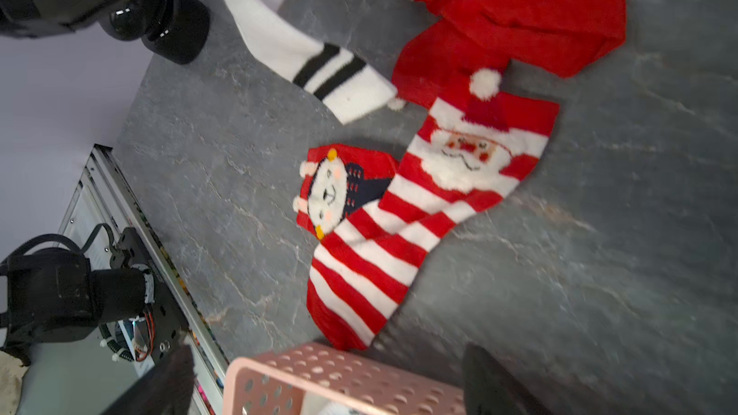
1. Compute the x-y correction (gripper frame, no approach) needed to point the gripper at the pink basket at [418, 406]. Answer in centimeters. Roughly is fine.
right 5 cm and down 9 cm
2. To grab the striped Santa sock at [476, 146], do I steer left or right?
right
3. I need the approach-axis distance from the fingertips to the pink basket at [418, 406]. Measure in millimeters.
about 45 mm
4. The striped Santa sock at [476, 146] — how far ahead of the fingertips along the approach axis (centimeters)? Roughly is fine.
about 15 cm
